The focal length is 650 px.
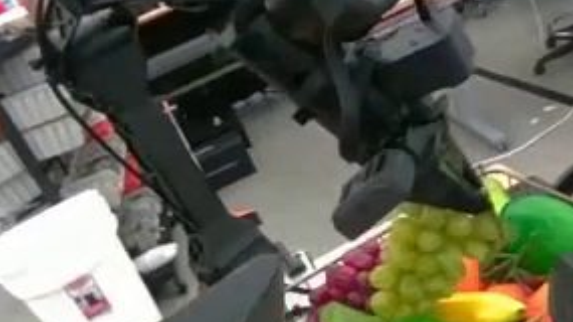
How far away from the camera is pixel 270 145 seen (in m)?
4.048

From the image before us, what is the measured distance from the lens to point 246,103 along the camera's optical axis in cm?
460.1

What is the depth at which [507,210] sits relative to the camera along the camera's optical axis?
53.9cm

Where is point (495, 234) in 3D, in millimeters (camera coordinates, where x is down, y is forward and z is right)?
(57, 491, 163)

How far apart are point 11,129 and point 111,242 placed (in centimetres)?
56.3

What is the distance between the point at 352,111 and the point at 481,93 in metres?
3.106

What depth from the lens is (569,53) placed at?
3.293 meters

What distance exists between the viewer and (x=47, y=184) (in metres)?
2.600

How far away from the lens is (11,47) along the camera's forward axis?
8.260ft

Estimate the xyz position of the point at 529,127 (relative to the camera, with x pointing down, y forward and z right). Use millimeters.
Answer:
(-146, 2775, 1076)

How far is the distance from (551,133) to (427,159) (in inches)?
97.56

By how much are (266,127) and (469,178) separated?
3935 mm

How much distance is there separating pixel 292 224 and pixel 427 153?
8.469ft

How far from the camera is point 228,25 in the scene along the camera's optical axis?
42.4 cm

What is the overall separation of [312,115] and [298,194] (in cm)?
280.5

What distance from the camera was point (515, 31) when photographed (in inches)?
154.64

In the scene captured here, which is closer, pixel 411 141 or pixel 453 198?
pixel 411 141

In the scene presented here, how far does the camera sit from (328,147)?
3.616 meters

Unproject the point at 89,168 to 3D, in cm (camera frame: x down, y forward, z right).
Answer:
(3.0, 282.8, -81.4)
